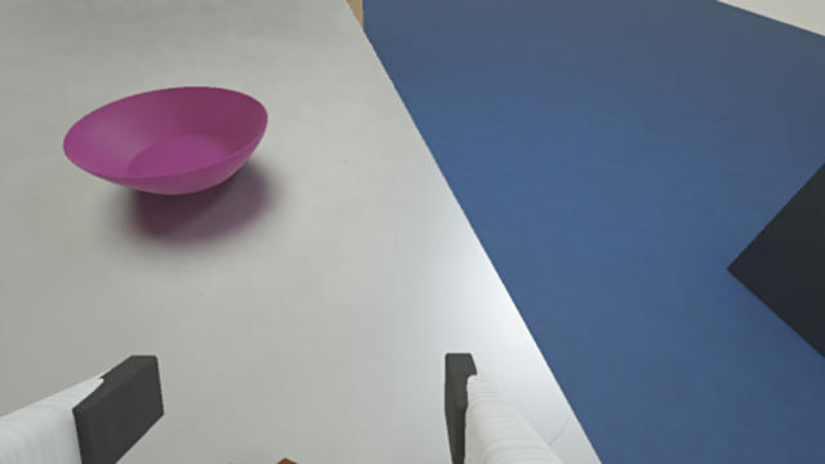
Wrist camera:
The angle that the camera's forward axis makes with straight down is 47 degrees.
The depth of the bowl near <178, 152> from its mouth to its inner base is 2.6 cm.
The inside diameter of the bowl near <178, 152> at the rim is 11.1 cm.
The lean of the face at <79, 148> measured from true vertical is 32 degrees.
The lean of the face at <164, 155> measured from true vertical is 90 degrees.
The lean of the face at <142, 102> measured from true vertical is 29 degrees.
